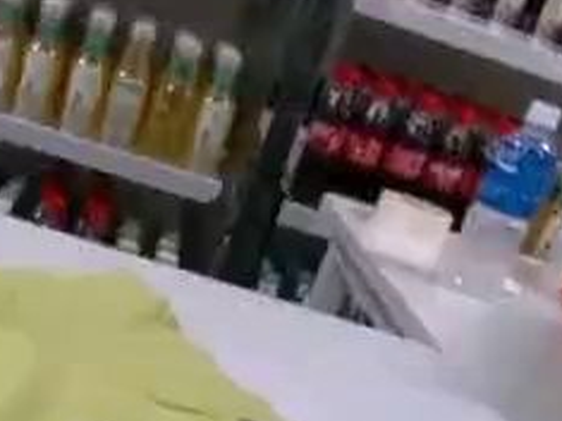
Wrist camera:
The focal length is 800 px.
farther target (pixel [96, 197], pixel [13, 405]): Pixel [96, 197].
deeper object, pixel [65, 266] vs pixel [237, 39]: Pixel [237, 39].
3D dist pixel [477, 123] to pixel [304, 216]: 34 cm.
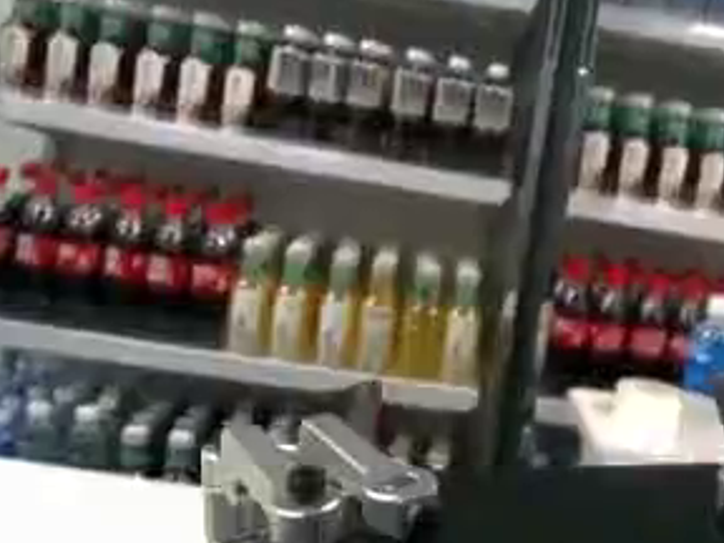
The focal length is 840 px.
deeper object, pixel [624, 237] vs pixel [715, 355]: Pixel [624, 237].
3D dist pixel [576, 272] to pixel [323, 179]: 59 cm.
